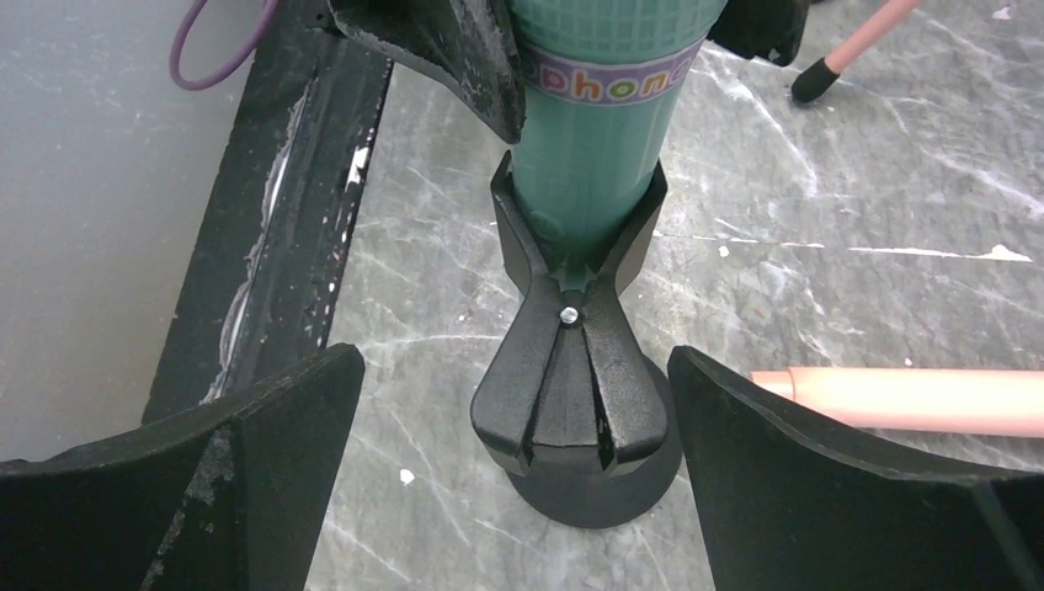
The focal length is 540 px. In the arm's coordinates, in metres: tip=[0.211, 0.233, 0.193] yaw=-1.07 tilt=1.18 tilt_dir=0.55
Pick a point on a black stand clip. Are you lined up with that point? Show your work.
Black stand clip: at (568, 371)
Spot straight below the gripper: (563, 416)
Gap right in the picture: about 0.018 m
Gap up in the picture: about -0.009 m, after correcting for the viewing angle (in raw pixels, the point is above the landing spot)
Picture right, in the arm's axes = (cos(yaw), sin(yaw)) = (cos(-1.07), sin(-1.07)) = (0.480, -0.877)
Picture up, in the arm's axes = (-sin(yaw), cos(yaw)) = (0.877, 0.480)
Move = gap right * picture right + gap up * picture up = 0.018 * (0.480, -0.877) + (-0.009) * (0.877, 0.480) = (0.001, -0.020) m
New position = tip + move = (0.211, 0.233) + (0.001, -0.020) = (0.212, 0.213) m
Distance to move = sqrt(0.001^2 + (-0.020)^2) = 0.02002 m
Lined up (within 0.02 m)? 0.02002 >= 0.02, so no
